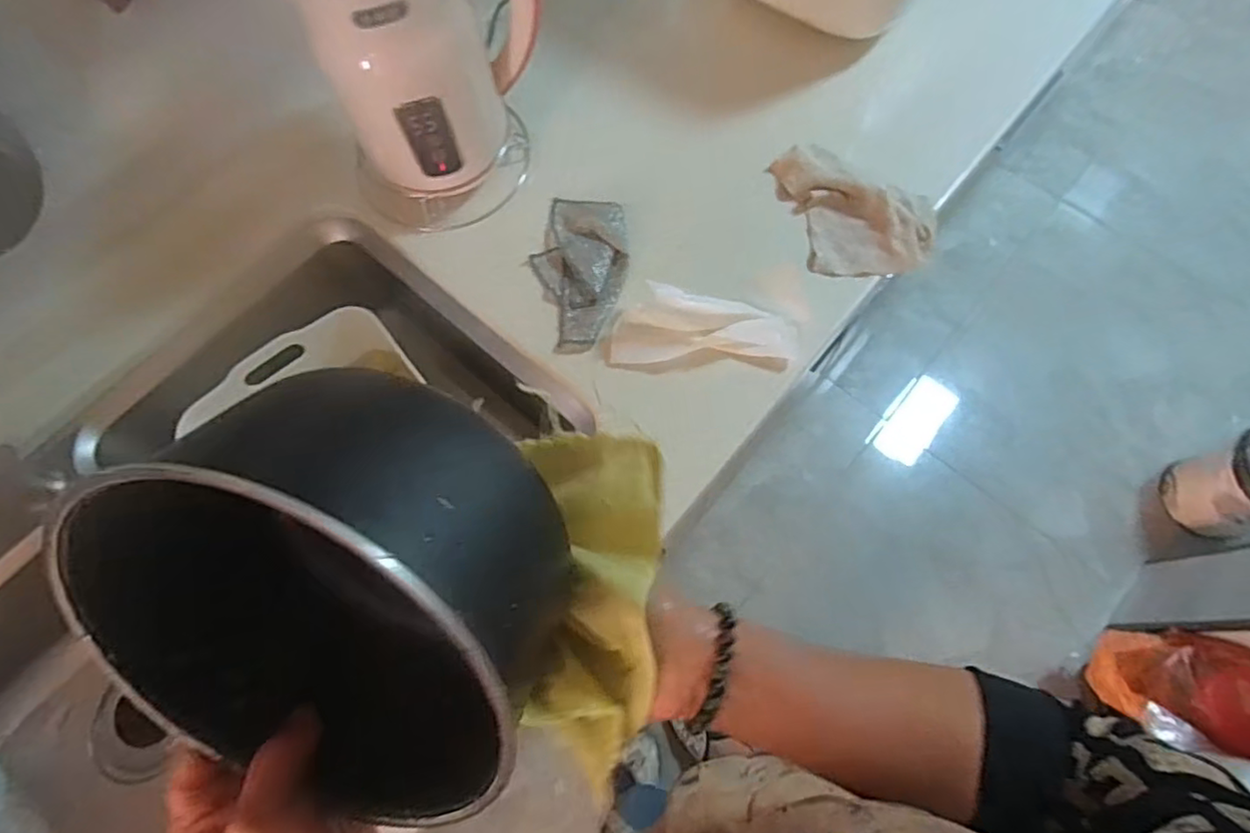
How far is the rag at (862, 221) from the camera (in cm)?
69.6
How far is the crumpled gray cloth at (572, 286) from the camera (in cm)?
67.8
